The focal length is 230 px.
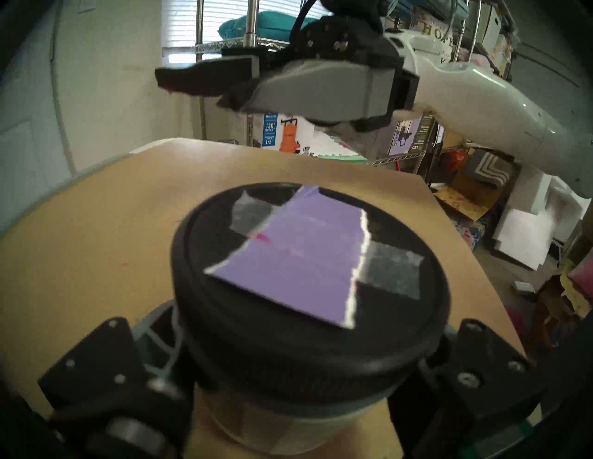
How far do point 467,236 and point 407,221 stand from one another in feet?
5.514

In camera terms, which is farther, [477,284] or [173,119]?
[173,119]

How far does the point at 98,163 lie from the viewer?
26.7 cm

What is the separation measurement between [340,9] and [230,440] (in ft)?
0.857

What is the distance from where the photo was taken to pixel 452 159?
2.064 meters

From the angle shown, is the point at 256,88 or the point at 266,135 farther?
the point at 266,135

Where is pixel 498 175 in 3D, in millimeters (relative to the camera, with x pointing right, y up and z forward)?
(1486, 389, 1427)

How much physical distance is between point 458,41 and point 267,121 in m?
1.211

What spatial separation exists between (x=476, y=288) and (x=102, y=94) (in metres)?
1.115

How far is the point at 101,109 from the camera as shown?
26.85 inches

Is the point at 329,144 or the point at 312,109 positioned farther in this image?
the point at 329,144

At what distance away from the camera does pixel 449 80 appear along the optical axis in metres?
0.203

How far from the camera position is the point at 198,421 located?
8.5cm

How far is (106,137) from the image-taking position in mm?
746

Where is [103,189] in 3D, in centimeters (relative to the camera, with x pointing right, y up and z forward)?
(-22.0, 4.5, 22.9)

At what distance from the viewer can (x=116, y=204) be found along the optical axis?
210 mm

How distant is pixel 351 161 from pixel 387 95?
30.50 inches

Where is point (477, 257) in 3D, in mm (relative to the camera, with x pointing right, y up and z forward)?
(1391, -221, 1564)

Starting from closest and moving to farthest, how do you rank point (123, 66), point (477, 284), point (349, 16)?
point (349, 16), point (477, 284), point (123, 66)

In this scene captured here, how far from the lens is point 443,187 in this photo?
180.7cm

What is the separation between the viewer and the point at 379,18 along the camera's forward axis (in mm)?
155

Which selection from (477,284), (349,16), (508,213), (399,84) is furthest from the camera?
(508,213)
